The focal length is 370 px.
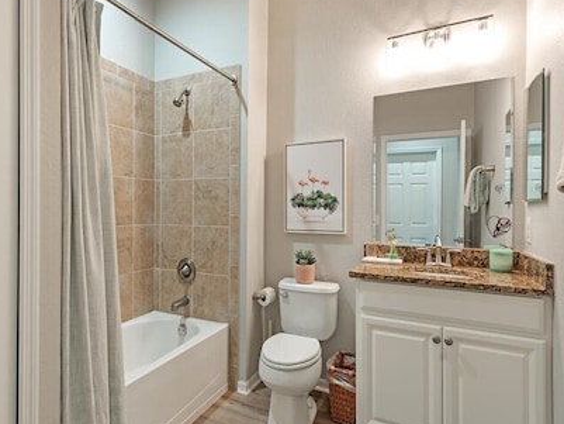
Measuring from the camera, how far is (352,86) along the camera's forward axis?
8.09 ft

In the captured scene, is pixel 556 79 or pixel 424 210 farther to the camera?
pixel 424 210

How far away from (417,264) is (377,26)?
1.48 metres

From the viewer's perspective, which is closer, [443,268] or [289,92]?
[443,268]

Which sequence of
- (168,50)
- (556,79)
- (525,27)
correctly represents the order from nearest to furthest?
(556,79), (525,27), (168,50)

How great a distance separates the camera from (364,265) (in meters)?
2.18

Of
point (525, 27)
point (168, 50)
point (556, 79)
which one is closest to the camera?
point (556, 79)

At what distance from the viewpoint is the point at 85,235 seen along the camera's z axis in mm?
1266

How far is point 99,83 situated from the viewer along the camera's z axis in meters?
1.37

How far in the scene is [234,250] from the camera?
2448mm

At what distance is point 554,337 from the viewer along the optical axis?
66.4 inches

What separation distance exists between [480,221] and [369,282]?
0.78m

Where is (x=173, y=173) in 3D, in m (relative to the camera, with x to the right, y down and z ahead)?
(-0.81, -0.28, 2.60)

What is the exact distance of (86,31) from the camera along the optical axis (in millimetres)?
1340

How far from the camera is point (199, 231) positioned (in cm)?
254

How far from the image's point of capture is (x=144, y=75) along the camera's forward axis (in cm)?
253

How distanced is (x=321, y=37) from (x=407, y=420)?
228cm

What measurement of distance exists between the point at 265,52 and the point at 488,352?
7.20 ft

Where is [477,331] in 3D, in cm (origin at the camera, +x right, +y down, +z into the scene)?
(83, 52, 179)

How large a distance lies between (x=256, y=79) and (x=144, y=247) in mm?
1418

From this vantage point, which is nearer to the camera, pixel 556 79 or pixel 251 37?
pixel 556 79

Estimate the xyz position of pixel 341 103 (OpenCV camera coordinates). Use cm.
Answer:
(36, -71, 249)

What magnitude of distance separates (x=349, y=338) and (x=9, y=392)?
78.1 inches
